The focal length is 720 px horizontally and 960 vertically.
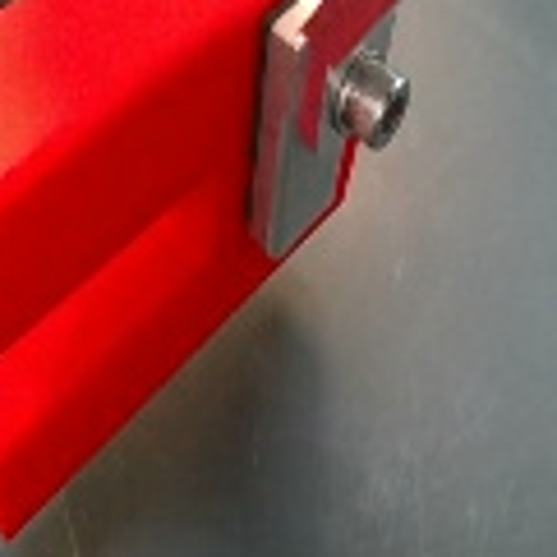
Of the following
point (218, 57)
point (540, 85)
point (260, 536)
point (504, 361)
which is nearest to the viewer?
point (218, 57)

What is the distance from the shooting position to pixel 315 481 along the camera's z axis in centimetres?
17.5

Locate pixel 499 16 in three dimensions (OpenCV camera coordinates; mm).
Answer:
(70, -63, 244)

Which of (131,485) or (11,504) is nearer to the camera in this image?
(11,504)

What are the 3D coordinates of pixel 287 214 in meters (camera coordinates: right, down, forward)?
(0.001, -0.010, 0.147)

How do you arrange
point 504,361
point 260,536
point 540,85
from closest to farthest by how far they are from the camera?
point 260,536, point 504,361, point 540,85

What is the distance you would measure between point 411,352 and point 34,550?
0.331 feet

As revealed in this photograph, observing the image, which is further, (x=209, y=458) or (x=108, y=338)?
(x=209, y=458)

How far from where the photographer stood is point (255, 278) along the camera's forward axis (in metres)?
0.164

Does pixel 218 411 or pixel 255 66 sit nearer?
pixel 255 66

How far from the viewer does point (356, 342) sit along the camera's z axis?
0.626 ft

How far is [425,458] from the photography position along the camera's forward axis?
17.9 centimetres

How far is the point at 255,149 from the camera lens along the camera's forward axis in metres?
0.137

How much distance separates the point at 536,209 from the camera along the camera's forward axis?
0.694 ft

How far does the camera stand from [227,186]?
5.44 inches

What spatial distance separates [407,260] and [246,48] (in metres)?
0.095

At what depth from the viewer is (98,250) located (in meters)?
0.113

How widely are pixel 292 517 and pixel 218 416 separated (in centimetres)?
2.6

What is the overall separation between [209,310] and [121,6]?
57 millimetres

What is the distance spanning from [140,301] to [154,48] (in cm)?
4.0

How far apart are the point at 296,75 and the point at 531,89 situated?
0.433 ft

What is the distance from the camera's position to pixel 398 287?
0.651ft

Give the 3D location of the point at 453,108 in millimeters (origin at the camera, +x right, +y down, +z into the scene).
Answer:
(52, -38, 226)
